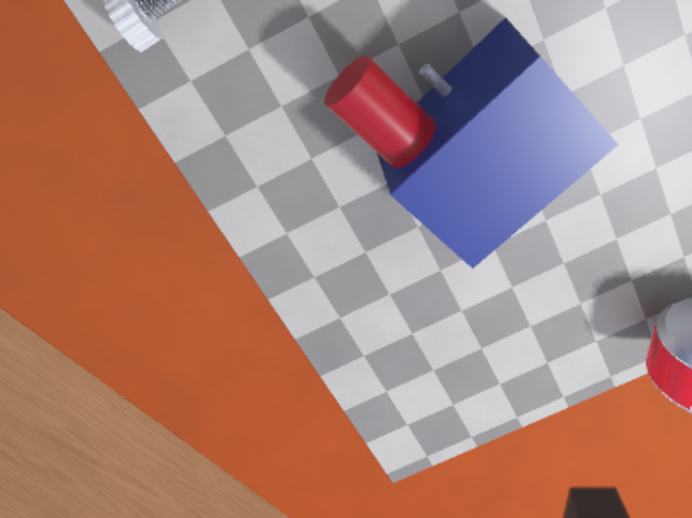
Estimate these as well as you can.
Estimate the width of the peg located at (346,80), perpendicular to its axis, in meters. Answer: 0.029 meters.
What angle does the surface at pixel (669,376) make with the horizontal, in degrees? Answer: 72°.
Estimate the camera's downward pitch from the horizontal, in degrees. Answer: 59°.
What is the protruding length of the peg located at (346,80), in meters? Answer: 0.044 meters.
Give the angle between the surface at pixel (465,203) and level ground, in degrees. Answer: 0°.
